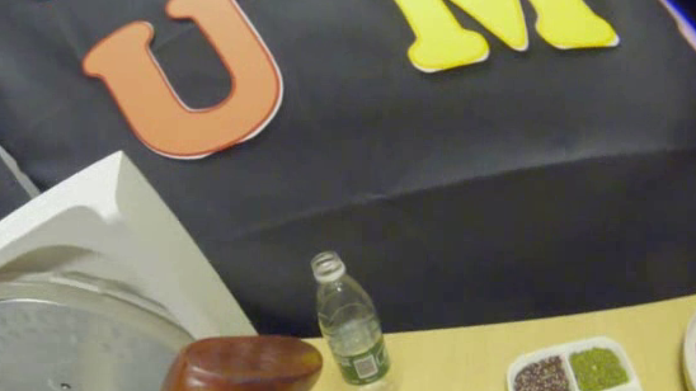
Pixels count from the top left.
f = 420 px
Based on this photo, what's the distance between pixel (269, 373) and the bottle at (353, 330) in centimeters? 35.3
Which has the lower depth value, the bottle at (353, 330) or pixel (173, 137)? bottle at (353, 330)
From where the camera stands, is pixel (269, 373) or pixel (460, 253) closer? pixel (269, 373)
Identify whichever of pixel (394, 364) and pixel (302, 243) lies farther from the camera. pixel (302, 243)
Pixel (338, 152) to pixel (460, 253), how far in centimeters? 24.2
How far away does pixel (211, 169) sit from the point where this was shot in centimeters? 62.4
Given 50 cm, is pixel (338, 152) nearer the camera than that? No.
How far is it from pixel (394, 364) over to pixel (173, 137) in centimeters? 51.3
